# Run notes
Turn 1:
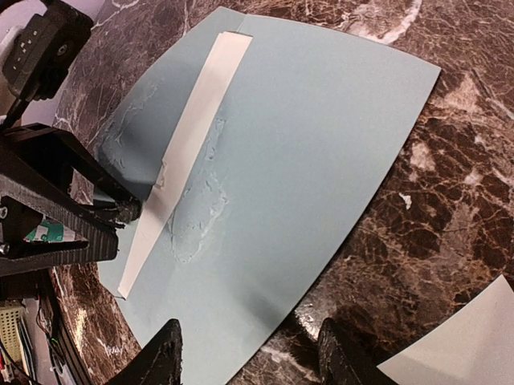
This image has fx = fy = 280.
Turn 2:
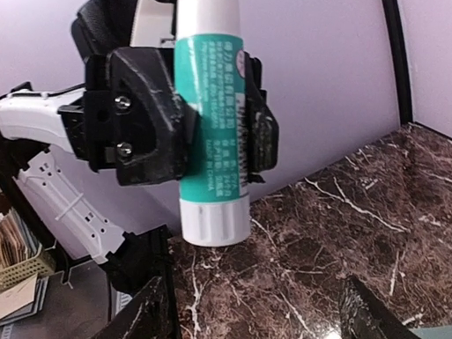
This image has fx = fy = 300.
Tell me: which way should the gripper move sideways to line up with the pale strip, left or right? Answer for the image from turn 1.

left

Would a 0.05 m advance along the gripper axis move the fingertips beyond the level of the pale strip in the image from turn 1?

no

